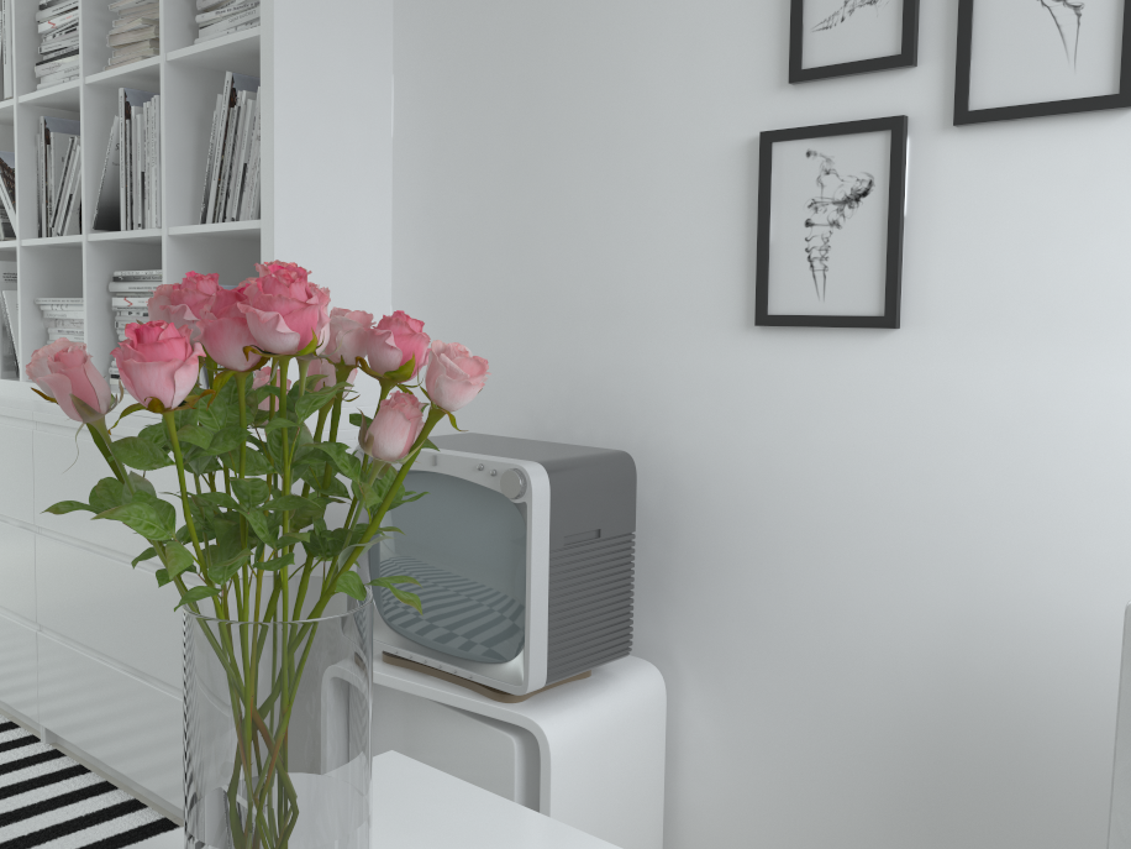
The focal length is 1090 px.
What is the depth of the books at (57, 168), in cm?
299.8
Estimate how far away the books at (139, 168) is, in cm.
263.1
